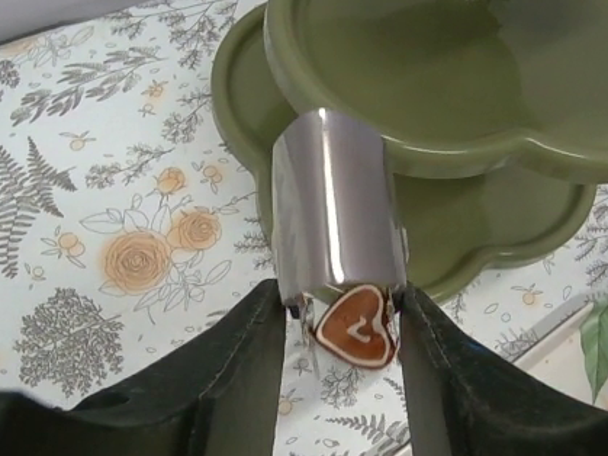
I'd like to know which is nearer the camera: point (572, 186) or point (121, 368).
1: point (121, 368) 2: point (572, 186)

1

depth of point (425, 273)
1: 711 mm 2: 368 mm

2

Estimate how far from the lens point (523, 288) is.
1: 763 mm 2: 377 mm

2

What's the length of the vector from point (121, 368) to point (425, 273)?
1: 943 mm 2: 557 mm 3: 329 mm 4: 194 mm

4

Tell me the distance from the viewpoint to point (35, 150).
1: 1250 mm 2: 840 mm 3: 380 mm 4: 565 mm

3

